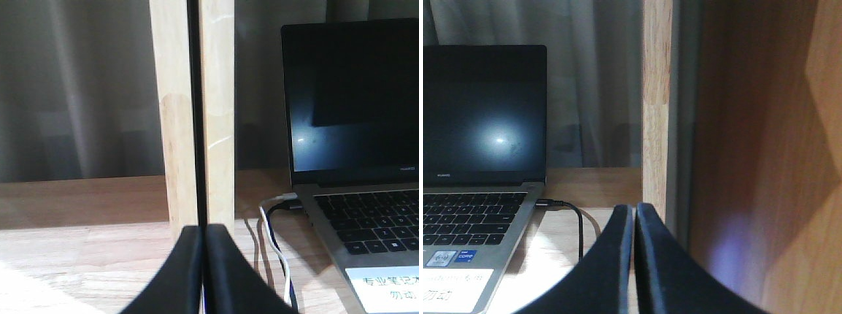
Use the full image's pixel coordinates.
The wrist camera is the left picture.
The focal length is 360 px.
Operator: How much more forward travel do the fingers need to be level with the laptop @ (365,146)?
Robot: 33.3 centimeters.
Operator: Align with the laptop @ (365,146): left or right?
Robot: Right.
